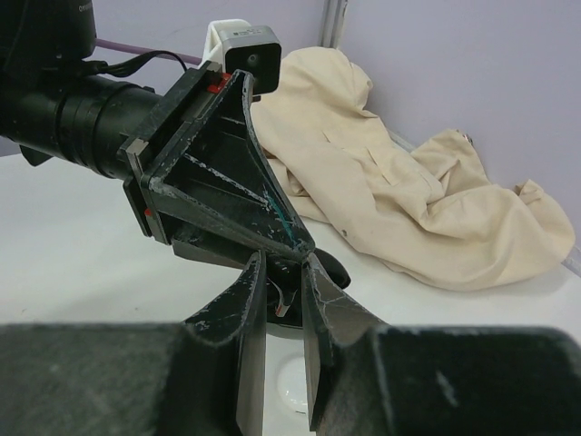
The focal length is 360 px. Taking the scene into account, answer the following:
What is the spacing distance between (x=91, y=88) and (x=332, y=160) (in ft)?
1.195

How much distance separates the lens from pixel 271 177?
184 millimetres

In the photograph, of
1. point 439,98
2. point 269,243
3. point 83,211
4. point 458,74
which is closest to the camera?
point 269,243

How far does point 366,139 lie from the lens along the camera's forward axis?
62.6cm

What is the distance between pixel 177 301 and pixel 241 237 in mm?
245

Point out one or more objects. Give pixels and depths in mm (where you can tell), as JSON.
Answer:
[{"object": "white disc", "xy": [296, 390], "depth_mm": 307}, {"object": "black earbud", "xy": [290, 292], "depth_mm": 175}, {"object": "beige cloth", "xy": [426, 209], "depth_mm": 461}, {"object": "case", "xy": [330, 269]}]

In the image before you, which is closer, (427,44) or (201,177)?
(201,177)

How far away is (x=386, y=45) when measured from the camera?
0.638m

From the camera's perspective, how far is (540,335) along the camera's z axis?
0.113ft

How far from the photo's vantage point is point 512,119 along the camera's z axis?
492 millimetres

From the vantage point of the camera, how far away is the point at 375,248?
42.9 cm

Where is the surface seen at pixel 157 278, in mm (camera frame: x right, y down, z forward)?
(-149, 66, 396)

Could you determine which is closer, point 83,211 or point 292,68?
point 83,211

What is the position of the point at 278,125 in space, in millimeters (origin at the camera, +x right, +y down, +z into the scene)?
(-21, -159, 604)

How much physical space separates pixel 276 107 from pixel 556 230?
0.457 metres

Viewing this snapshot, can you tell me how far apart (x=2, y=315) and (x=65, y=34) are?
0.301m

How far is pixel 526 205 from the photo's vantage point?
1.353 feet

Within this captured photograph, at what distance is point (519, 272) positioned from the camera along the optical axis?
417 millimetres
